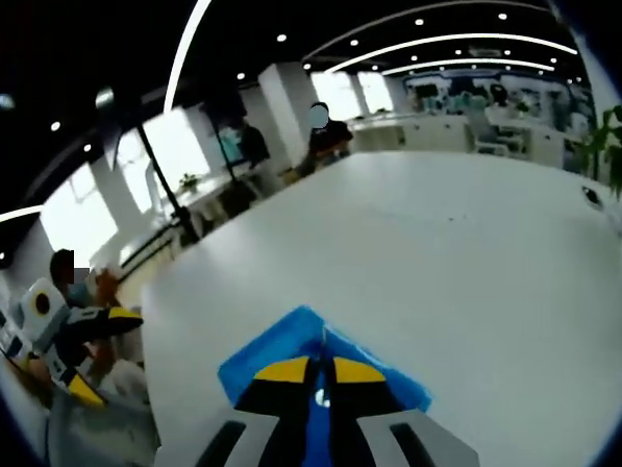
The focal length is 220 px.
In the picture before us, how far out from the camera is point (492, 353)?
0.142m

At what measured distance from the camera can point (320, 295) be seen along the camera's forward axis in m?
0.313

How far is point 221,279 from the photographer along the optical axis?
443mm

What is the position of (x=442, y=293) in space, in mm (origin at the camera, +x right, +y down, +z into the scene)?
(167, 74, 238)

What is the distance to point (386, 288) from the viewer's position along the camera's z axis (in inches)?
11.13

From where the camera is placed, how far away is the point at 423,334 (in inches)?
7.96

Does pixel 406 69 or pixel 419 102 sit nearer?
pixel 419 102

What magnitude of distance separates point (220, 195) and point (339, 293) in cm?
257.5

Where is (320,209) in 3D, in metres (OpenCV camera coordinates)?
(0.025, -0.066, 0.596)

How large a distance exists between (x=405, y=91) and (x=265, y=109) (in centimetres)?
415.4

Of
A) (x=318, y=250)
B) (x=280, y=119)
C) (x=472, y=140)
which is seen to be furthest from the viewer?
(x=280, y=119)

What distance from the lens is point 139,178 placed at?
2.928m

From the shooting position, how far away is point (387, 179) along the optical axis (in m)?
0.642

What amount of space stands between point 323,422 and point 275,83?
4.043 meters

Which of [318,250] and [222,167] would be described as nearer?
[318,250]

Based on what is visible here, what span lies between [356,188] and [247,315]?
487 millimetres

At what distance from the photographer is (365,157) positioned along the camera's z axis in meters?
0.989

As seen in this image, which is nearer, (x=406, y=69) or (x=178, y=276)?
(x=178, y=276)

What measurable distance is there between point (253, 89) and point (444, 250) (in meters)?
4.687

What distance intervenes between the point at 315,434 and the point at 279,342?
109mm

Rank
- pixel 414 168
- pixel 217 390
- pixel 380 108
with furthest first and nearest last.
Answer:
pixel 380 108 > pixel 414 168 > pixel 217 390

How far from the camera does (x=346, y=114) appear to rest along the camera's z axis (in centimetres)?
463.0

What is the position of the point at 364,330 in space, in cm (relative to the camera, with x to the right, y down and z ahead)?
(6.2, 11.4, 23.6)
